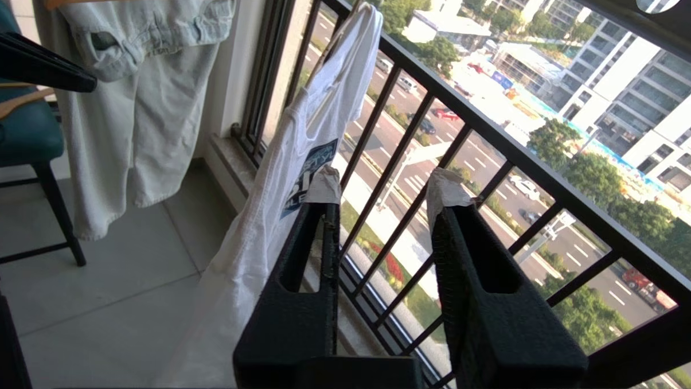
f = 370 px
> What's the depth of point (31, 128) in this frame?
87.6 cm
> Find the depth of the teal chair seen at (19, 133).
85.8 cm
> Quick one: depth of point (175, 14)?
75.1 cm
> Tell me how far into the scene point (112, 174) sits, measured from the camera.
90.7 cm
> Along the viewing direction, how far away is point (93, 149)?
84.5 cm
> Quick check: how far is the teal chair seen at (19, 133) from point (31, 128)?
2.7 cm
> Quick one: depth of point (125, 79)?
79.4 cm
